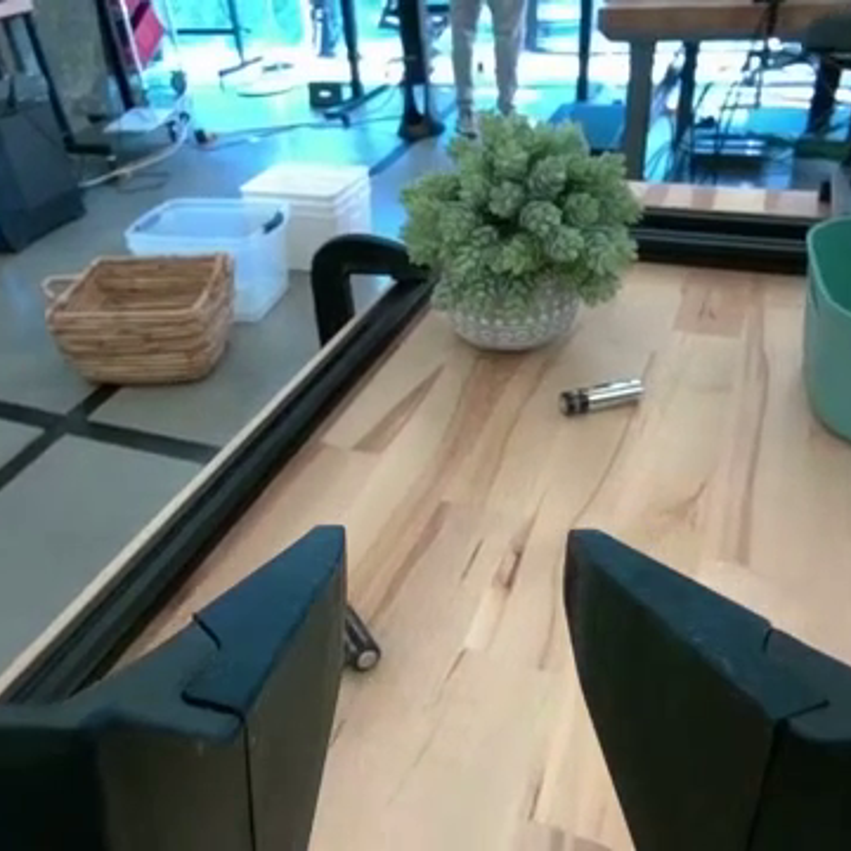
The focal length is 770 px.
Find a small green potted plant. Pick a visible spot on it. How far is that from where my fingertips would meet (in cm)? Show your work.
Where the fingertips would meet: at (464, 566), depth ~ 11.0 cm
Small green potted plant: at (518, 221), depth ~ 44.7 cm
Ahead = object depth - fingertip depth = 44.7 - 11.0 = 33.7 cm
Right of the fingertips ~ 6.3 cm
Down from the fingertips ~ -14.3 cm
Straight-line distance = sqrt(ahead**2 + right**2 + down**2) = sqrt(33.7**2 + 6.3**2 + (-14.3)**2) = 37.1 cm
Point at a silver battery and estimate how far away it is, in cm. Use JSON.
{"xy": [587, 400], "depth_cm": 45.8}
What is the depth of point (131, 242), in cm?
241.1
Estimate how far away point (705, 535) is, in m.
0.368
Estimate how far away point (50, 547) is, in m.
1.645
